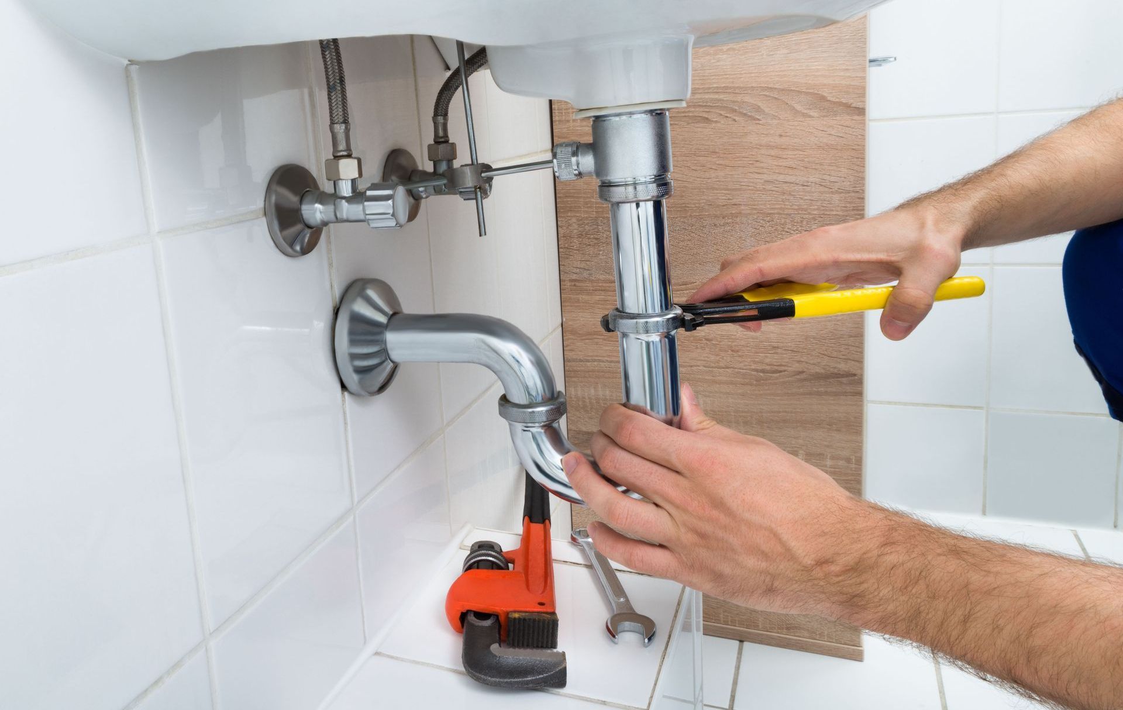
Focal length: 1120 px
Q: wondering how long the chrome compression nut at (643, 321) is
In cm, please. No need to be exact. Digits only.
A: 5
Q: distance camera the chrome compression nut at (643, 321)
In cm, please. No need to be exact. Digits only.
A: 68
